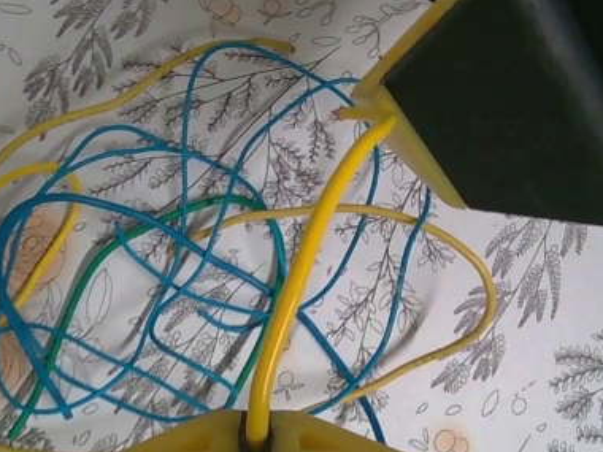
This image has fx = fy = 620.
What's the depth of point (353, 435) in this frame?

That's 83 millimetres.

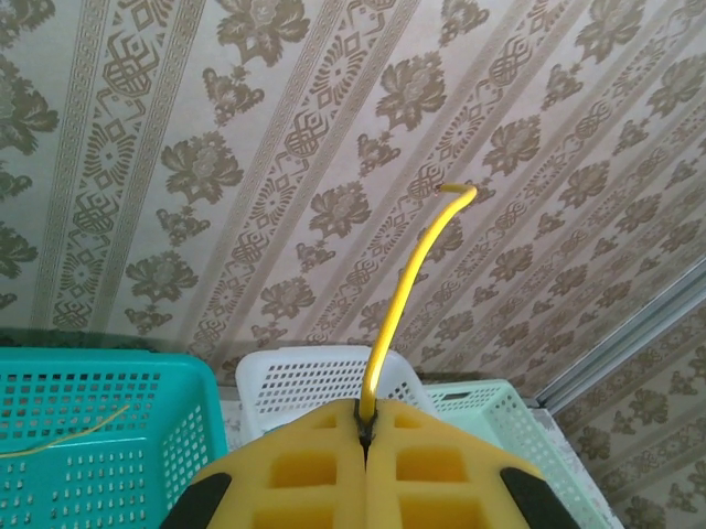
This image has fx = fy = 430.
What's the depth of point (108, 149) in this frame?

That's 337 millimetres.

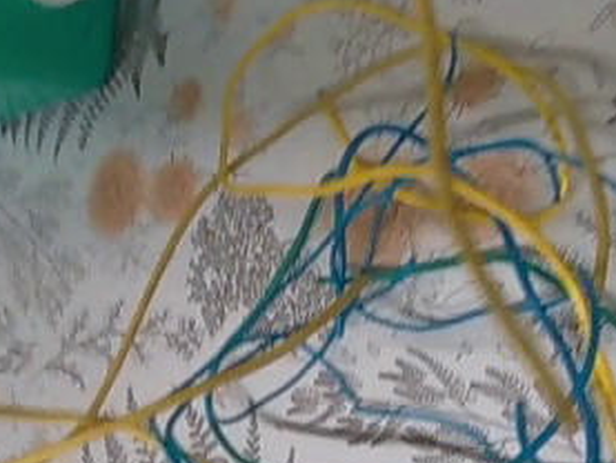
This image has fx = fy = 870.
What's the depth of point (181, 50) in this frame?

That's 387 millimetres.

